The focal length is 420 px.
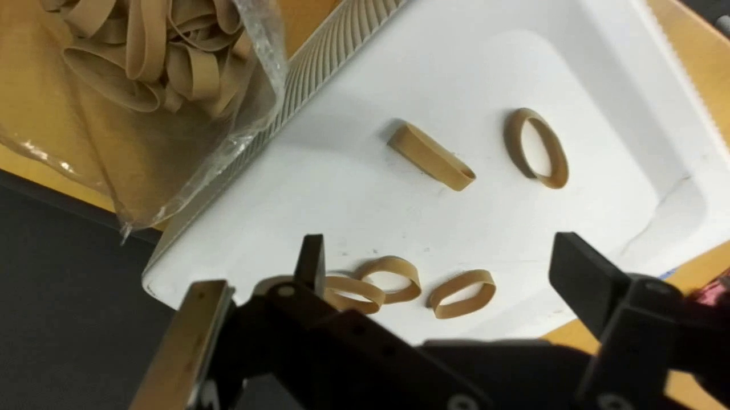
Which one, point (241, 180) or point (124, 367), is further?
point (124, 367)

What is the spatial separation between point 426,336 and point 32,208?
455 millimetres

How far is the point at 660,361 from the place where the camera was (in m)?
0.079

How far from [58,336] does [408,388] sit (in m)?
0.618

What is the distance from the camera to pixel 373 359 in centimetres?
8.0

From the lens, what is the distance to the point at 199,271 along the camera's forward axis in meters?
0.315

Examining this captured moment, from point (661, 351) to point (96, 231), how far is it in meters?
0.554

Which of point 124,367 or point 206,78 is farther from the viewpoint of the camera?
point 124,367

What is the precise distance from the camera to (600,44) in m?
0.217

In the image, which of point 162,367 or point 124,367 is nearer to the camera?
point 162,367

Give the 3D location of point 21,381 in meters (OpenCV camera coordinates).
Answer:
(-0.444, 0.228, 0.542)

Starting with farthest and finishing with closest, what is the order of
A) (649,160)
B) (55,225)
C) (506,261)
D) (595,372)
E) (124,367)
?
(124,367)
(55,225)
(506,261)
(649,160)
(595,372)

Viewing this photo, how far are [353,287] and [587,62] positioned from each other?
0.677 ft

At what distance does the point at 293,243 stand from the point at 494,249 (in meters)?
0.144

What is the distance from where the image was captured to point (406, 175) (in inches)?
10.49

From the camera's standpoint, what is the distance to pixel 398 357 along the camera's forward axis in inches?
3.15

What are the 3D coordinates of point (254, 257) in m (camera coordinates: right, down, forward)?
(-0.081, 0.038, 0.307)

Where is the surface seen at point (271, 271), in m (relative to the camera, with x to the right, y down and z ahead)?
(-0.070, 0.050, 0.315)

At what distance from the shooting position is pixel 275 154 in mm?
257

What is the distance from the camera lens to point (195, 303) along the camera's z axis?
10.8cm

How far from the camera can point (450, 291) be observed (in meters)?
0.316

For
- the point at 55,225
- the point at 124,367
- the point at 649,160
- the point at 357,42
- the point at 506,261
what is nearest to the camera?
the point at 357,42

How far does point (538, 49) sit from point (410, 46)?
0.068 m
